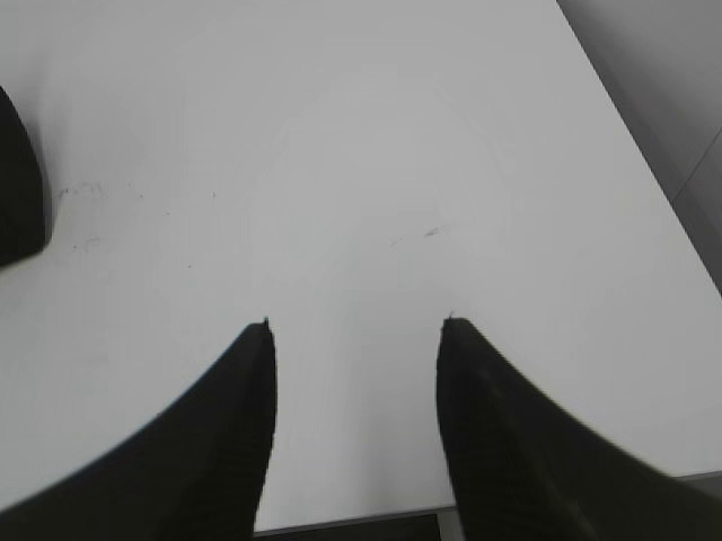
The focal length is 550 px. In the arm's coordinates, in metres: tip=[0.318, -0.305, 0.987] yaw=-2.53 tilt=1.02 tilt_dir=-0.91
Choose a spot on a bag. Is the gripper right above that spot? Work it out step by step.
Bag: at (17, 182)
Spot straight below the gripper: (381, 517)
Gap right in the picture: about -0.249 m
Gap up in the picture: about 0.218 m
Picture right, in the arm's axes = (cos(yaw), sin(yaw)) = (cos(-2.53), sin(-2.53)) = (-0.819, -0.574)
Picture up, in the arm's axes = (-sin(yaw), cos(yaw)) = (0.574, -0.819)
Move = gap right * picture right + gap up * picture up = -0.249 * (-0.819, -0.574) + 0.218 * (0.574, -0.819) = (0.329, -0.036) m
New position = tip + move = (0.318, -0.305) + (0.329, -0.036) = (0.647, -0.341) m
Distance to move = sqrt(0.329^2 + (-0.036)^2) = 0.331 m
Lined up (within 0.02 m)? 0.331 >= 0.02, so no
